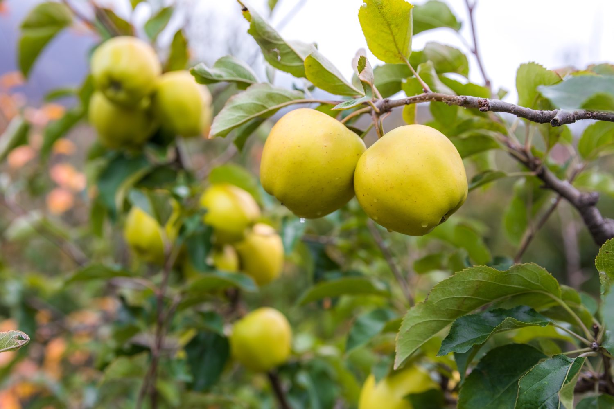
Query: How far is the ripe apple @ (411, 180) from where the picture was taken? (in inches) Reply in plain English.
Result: The ripe apple @ (411, 180) appears at a camera distance of 15.0 inches.
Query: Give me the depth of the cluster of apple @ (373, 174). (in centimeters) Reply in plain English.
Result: From where the picture was taken, the cluster of apple @ (373, 174) is about 38.1 centimeters away.
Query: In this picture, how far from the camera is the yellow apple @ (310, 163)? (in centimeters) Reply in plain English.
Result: The yellow apple @ (310, 163) lies at roughly 39.5 centimeters from the camera.
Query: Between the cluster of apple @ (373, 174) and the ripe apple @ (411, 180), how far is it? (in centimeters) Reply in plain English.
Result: A straight line from the ripe apple @ (411, 180) to the cluster of apple @ (373, 174) would be 2.3 centimeters long.
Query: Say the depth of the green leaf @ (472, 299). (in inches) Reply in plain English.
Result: The camera sees the green leaf @ (472, 299) at a depth of 16.0 inches.
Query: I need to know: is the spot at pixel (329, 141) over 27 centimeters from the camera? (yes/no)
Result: yes
